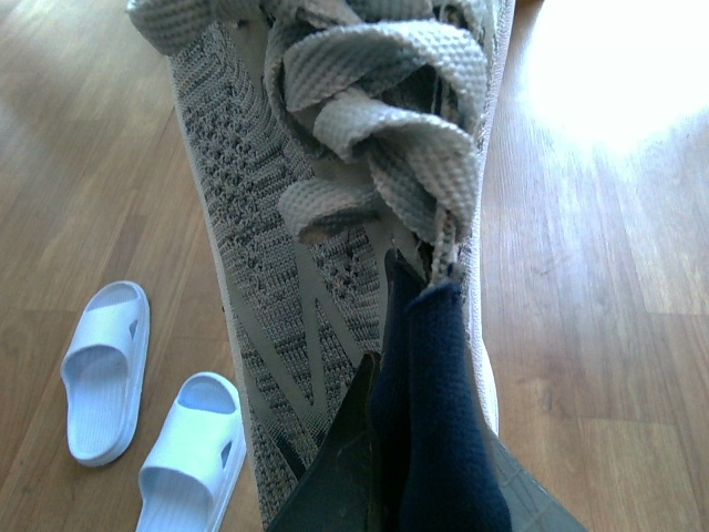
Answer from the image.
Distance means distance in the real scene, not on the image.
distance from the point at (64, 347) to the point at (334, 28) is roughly 69.0 cm
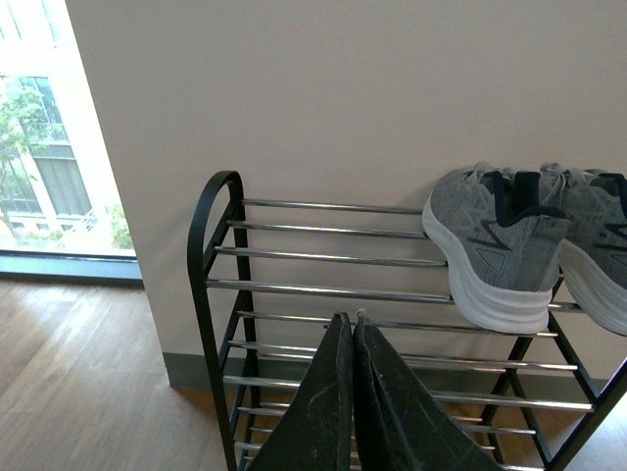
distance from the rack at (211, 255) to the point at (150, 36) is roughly 27.2 cm
